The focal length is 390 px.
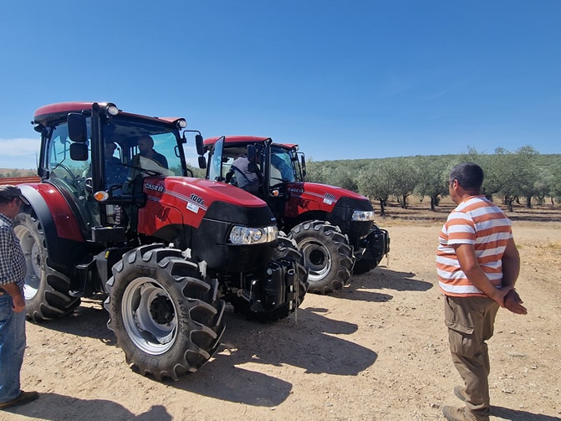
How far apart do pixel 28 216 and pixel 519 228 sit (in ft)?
62.3

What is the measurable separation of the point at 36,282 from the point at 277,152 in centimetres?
454

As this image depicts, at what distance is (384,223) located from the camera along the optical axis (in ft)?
64.0

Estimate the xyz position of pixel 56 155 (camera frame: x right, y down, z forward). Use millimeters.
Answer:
(-2876, -707, 4796)

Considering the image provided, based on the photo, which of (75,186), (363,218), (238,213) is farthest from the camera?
(363,218)

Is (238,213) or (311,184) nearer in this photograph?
(238,213)

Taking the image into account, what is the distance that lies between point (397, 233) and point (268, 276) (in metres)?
12.1

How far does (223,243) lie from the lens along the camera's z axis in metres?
3.60

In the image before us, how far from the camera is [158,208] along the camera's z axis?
4.00m

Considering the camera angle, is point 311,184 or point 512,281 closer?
point 512,281

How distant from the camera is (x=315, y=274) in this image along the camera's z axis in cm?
647

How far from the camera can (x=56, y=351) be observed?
387 centimetres

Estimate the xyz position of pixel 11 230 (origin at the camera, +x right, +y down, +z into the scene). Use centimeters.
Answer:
(-201, 15, 277)

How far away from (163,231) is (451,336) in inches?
108

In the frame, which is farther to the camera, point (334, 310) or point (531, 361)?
point (334, 310)

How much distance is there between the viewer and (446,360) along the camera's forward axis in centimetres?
406

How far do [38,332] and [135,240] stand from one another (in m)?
1.55

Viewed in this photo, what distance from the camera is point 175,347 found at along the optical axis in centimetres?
320

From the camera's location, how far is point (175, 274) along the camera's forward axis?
3205 mm

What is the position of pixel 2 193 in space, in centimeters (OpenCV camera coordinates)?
(-207, -12, 276)

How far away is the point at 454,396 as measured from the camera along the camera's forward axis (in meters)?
3.35

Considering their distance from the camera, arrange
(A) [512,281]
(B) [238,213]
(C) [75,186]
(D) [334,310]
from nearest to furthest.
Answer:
(A) [512,281]
(B) [238,213]
(C) [75,186]
(D) [334,310]

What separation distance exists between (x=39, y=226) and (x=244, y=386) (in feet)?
9.48
